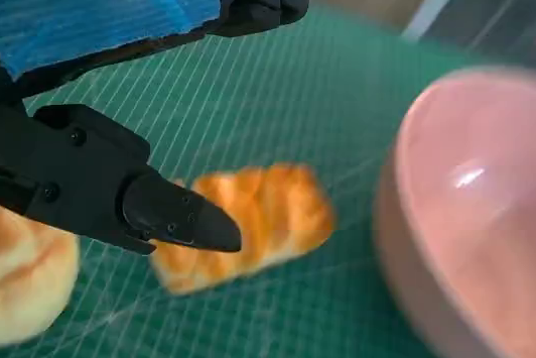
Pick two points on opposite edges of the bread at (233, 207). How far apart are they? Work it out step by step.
Actual span ≈ 5.7 cm
Endpoints: (223, 173), (253, 272)
Span in pixels = √((253 - 223)² + (272 - 173)²) = 103 px
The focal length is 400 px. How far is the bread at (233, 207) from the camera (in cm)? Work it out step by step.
Depth = focal length × actual span / span in pixels = 400 × 5.7 / 103 = 22.1 cm
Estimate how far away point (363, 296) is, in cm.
24.9
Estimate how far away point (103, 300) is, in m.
0.223
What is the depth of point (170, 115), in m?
0.308
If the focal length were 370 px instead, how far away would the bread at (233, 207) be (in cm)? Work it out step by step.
Depth = focal length × actual span / span in pixels = 370 × 5.7 / 103 = 20.5 cm
